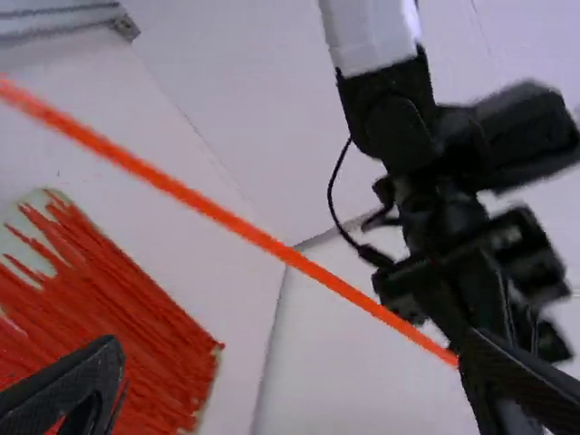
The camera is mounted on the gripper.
From where this photo was taken, how far away is the point at (329, 264) (centimeters)? Reply in plain English. Answer: It's about 87.2 cm away.
From where this photo was taken, how far away is the point at (554, 187) (centimeters)? Reply in plain English. Answer: It's about 71.8 cm away.
From where this photo was taken, how far away is the point at (259, 299) (centimeters)? Reply in plain English. Answer: It's about 77.4 cm away.
From where this photo was taken, how far away is the point at (376, 57) (centimeters)? Reply in plain English. Answer: It's about 21.5 cm away.
From where this photo was taken, how far away is the point at (518, 251) (centimeters)? Reply in plain English. Answer: It's about 20.3 cm away.
From where this photo was taken, how far away is the point at (64, 289) (centimeters)? Reply in plain English. Answer: It's about 42.0 cm away.
Let me know whether the point at (359, 31) is farther from the camera than 32 cm. True or false? Answer: False.
